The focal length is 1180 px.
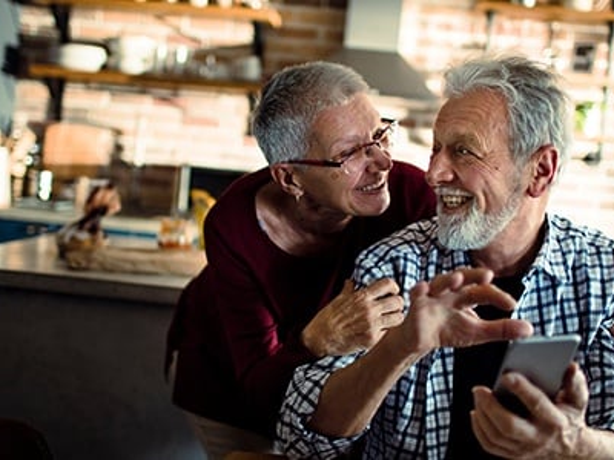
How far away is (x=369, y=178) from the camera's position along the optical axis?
2.23 metres

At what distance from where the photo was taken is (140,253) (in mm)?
3287

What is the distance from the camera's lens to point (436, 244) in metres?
2.05

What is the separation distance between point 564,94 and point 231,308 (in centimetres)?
73

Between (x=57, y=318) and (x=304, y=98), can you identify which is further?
(x=57, y=318)

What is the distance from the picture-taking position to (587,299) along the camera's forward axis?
1.96 meters

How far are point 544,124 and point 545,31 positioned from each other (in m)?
3.62

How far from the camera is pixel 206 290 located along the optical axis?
250cm

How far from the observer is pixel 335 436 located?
1846mm

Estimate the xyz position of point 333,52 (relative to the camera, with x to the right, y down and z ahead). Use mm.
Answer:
(121, -800, 5347)

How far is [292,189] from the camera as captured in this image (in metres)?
2.31

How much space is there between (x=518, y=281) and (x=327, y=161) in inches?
18.1

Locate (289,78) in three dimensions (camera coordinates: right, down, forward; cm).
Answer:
(-3, -29, 229)

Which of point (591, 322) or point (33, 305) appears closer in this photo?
point (591, 322)

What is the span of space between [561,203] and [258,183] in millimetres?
3263

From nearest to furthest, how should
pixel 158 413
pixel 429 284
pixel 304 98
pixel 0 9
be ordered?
pixel 429 284, pixel 304 98, pixel 158 413, pixel 0 9

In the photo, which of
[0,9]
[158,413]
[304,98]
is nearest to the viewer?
[304,98]

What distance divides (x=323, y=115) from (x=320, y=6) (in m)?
3.41

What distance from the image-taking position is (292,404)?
1.89 metres

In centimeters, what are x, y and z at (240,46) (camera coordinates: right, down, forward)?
(-32, -87, 562)

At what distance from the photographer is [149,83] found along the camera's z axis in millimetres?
5433

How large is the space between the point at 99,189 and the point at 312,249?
48.0 inches

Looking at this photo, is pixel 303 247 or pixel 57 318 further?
pixel 57 318
